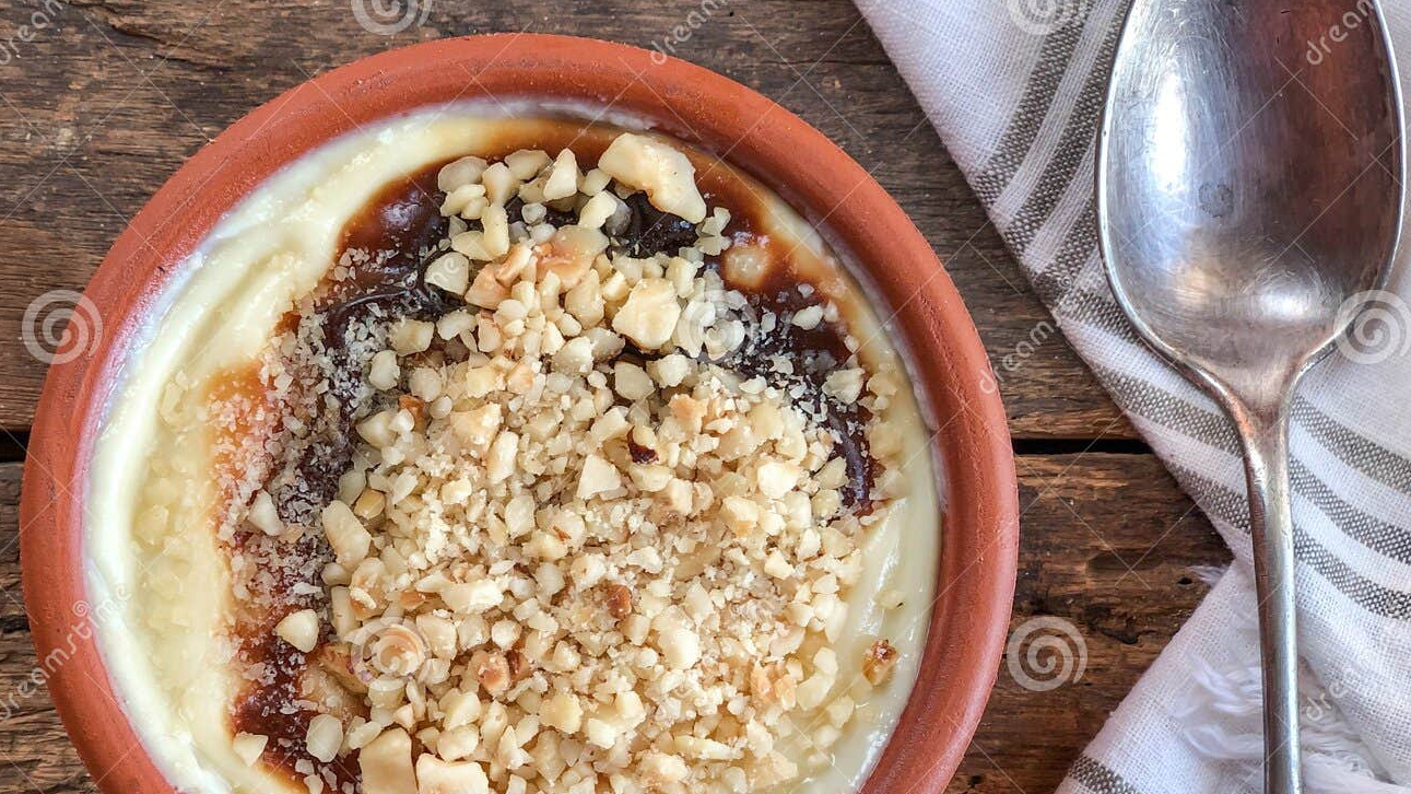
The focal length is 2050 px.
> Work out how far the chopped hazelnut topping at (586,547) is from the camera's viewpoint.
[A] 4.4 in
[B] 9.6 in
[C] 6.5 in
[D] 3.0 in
B
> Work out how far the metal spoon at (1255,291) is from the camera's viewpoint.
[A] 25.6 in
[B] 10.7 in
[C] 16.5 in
B
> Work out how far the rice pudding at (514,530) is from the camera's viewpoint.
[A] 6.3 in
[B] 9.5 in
B
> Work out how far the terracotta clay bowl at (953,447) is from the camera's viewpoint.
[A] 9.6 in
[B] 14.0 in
A
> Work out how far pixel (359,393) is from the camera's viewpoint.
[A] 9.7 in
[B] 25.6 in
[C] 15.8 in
A
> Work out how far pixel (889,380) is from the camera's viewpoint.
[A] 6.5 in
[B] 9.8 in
B
